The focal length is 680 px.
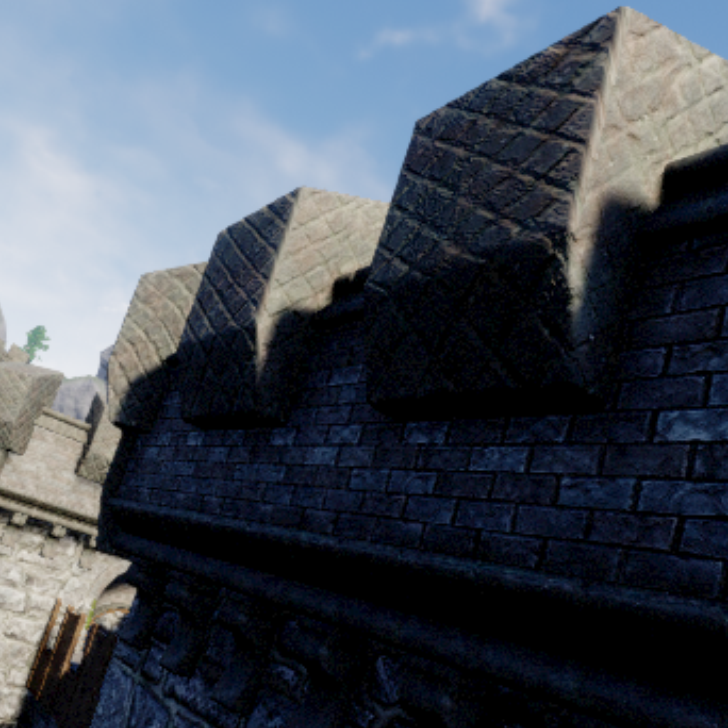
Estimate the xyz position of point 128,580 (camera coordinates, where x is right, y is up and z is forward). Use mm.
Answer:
(-2368, -2173, 6372)

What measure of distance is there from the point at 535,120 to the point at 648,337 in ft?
3.98

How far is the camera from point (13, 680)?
14.7 metres

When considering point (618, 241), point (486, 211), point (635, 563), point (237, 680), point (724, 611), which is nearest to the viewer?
point (724, 611)

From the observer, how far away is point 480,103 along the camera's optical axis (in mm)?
4092

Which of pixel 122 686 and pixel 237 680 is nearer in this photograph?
pixel 237 680

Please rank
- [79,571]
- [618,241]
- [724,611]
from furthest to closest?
1. [79,571]
2. [618,241]
3. [724,611]

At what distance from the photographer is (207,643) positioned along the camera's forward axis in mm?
5501

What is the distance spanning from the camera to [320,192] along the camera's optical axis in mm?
5587

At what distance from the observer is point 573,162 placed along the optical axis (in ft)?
10.9

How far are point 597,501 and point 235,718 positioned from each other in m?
3.39

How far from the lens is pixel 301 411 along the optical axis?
5.07 m

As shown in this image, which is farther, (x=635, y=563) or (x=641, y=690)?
(x=635, y=563)

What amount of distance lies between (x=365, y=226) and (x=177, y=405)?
265 centimetres

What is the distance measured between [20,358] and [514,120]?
44.7 meters

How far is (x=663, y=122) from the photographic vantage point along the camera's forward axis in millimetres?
3679

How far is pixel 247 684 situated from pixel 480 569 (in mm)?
2478

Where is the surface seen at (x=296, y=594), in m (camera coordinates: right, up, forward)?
(-0.44, -1.52, 4.27)

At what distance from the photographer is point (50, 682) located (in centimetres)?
1378

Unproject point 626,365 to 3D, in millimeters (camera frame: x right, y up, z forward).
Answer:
(1148, -34, 3250)

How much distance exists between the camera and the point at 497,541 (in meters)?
3.29

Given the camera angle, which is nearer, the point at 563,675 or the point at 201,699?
the point at 563,675

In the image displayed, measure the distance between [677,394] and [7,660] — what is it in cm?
1677
